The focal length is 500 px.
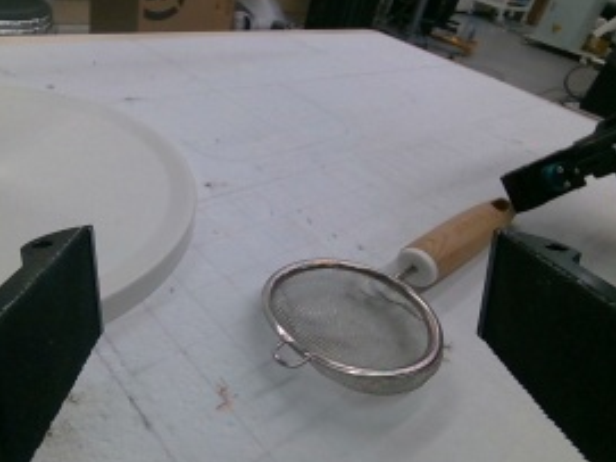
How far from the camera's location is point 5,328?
0.061m

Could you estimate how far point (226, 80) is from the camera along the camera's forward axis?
0.420 meters

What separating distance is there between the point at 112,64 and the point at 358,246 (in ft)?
0.867

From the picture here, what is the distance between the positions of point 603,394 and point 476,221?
8.04 inches

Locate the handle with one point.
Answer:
(453, 237)

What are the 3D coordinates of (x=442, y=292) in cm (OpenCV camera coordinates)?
(6.4, 3.0, 25.0)

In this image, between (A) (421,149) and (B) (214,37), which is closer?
(A) (421,149)

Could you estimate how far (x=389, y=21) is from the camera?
143.04 inches

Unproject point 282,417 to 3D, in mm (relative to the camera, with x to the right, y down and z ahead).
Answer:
(-9, 63, 167)

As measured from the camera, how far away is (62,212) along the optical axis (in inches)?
8.01

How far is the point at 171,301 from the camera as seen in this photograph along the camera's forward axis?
0.195 meters

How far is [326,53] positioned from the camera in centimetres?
57.4

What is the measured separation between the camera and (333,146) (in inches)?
14.27

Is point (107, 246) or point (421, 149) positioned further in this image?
point (421, 149)

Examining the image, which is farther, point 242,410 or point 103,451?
point 242,410

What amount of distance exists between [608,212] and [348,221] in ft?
0.730

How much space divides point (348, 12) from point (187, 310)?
2.800m

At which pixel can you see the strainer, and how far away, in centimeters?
[353,326], 21.4 centimeters

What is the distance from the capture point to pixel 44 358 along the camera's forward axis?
72 millimetres
